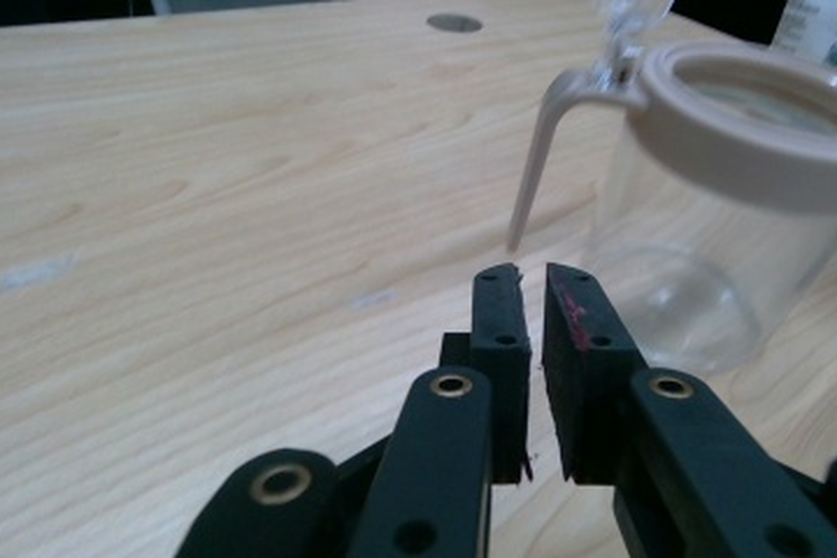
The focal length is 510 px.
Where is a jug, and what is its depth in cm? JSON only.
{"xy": [766, 145], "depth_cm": 12.4}
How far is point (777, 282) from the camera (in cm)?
15.8
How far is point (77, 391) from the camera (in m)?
0.158
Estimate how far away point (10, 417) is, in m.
0.150
